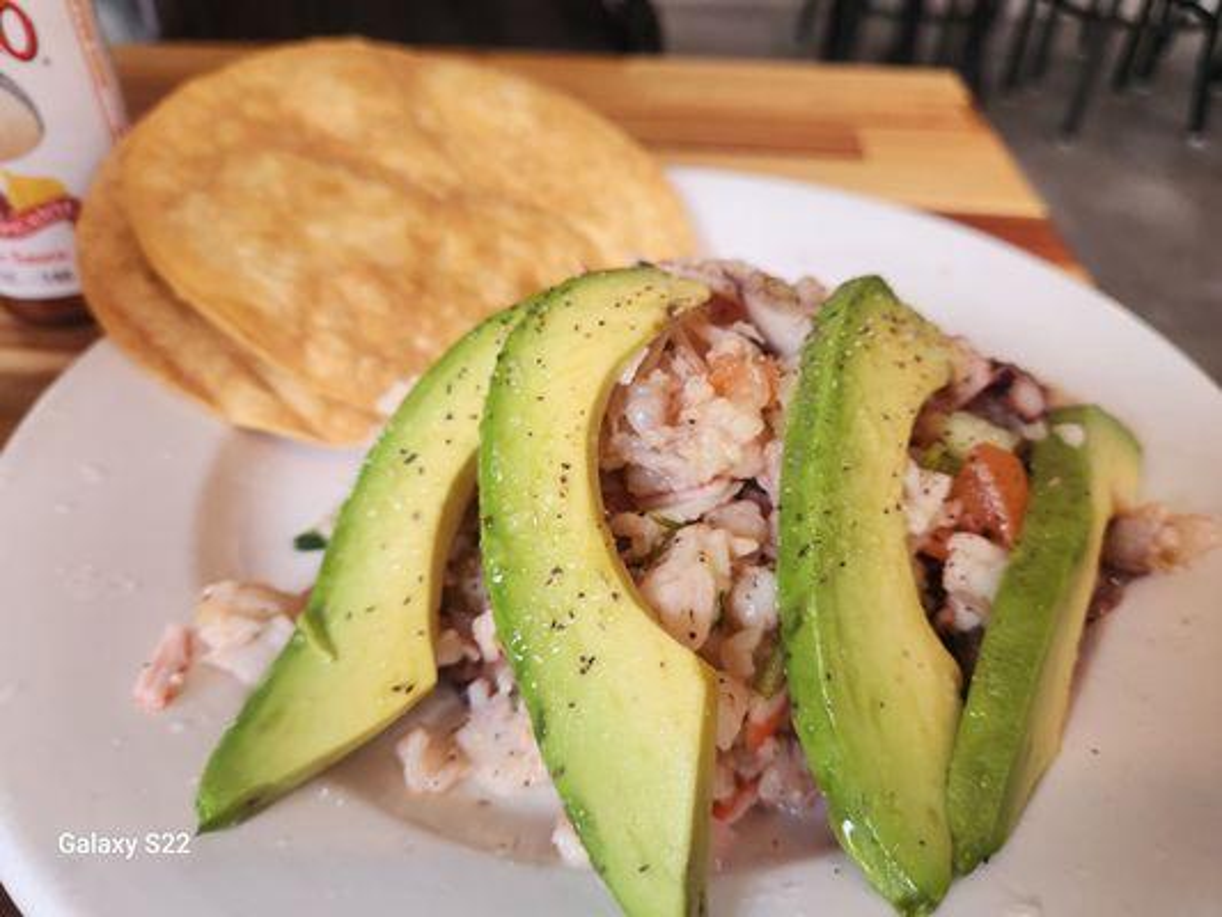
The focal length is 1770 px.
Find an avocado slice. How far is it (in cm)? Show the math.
Position in the image: (365, 597)
Endpoints: (223, 826), (526, 303)
Apparent span = √((526 − 223)² + (826 − 303)²) = 604 px
True span ≈ 10.1 cm
Distance = focal length × true span ÷ apparent span = 1770 × 10.1 ÷ 604 = 29.6 cm
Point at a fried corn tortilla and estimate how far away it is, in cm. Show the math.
Position in the image: (379, 202)
Endpoints: (127, 207), (677, 202)
Apparent span = √((677 − 127)² + (207 − 202)²) = 550 px
True span ≈ 12.6 cm
Distance = focal length × true span ÷ apparent span = 1770 × 12.6 ÷ 550 = 40.5 cm
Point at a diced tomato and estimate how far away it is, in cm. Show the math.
Position in the image: (991, 494)
Endpoints: (984, 443), (1003, 544)
Apparent span = √((1003 − 984)² + (544 − 443)²) = 103 px
True span ≈ 1.8 cm
Distance = focal length × true span ÷ apparent span = 1770 × 1.8 ÷ 103 = 30.9 cm
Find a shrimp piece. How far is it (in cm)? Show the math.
Position in the image: (691, 583)
Endpoints: (675, 638), (707, 526)
Apparent span = √((707 − 675)² + (638 − 526)²) = 116 px
True span ≈ 1.9 cm
Distance = focal length × true span ÷ apparent span = 1770 × 1.9 ÷ 116 = 29.0 cm
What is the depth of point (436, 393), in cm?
31.3
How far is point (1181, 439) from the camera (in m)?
0.350
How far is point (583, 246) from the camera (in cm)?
41.7
